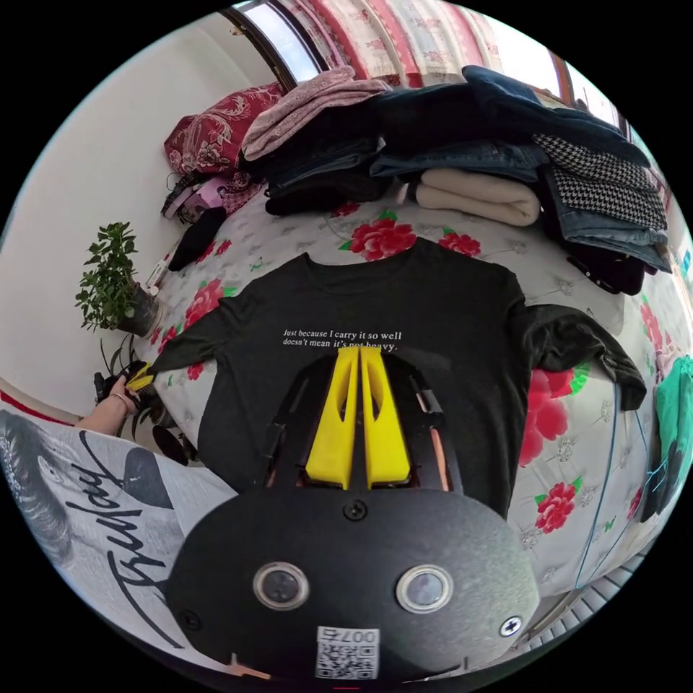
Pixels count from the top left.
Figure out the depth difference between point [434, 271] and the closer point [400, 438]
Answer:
roughly 0.228 meters
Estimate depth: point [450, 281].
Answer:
roughly 0.280 meters
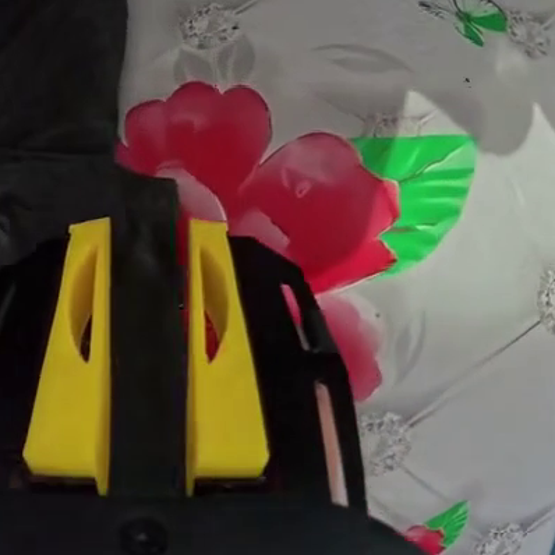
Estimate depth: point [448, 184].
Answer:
roughly 0.179 meters
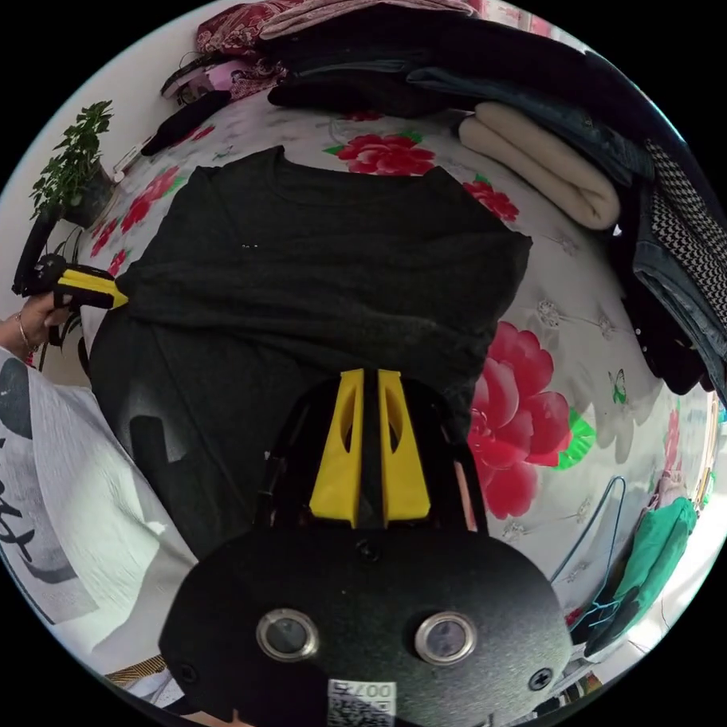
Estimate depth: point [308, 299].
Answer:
roughly 0.183 meters
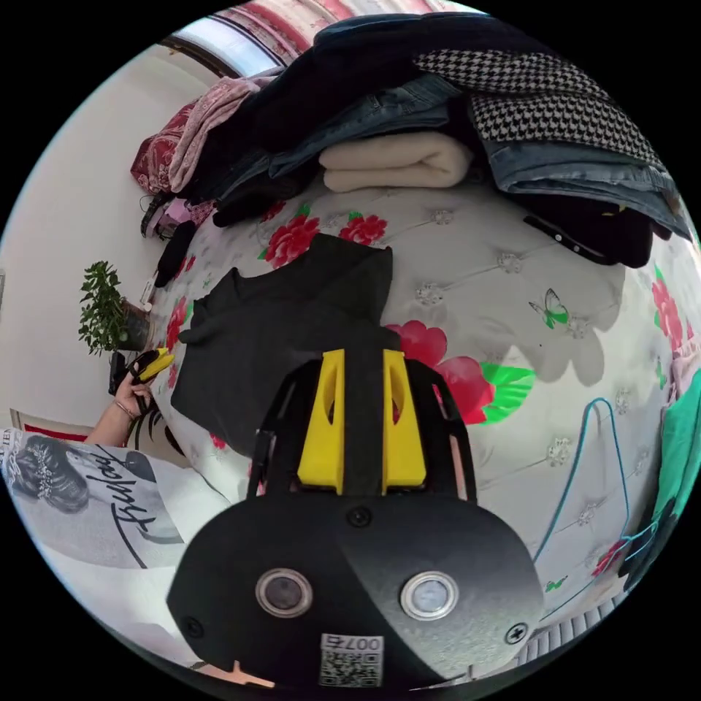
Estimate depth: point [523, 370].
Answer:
roughly 0.163 meters
